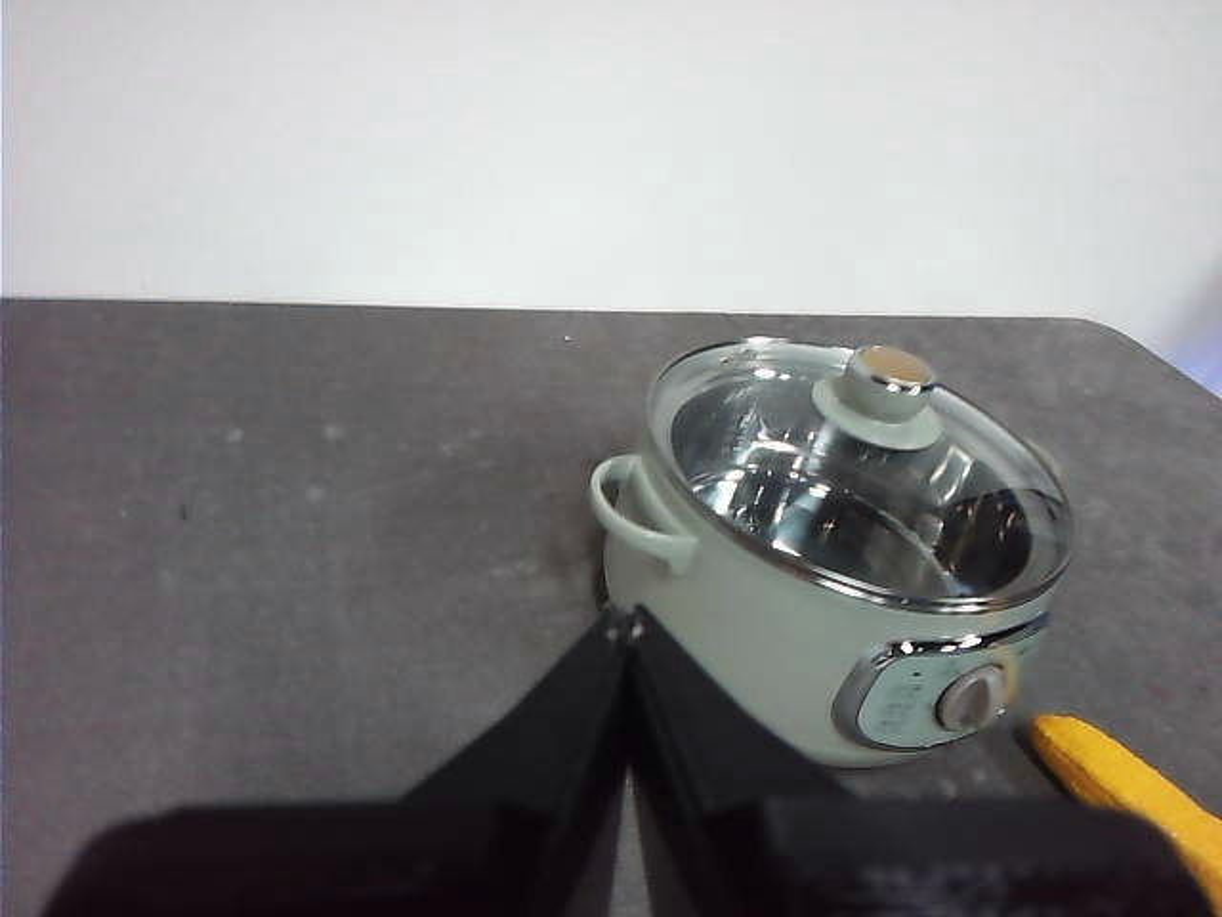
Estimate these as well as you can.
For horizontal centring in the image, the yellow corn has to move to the left.
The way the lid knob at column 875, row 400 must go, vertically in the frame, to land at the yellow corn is down.
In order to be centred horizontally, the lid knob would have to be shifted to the left.
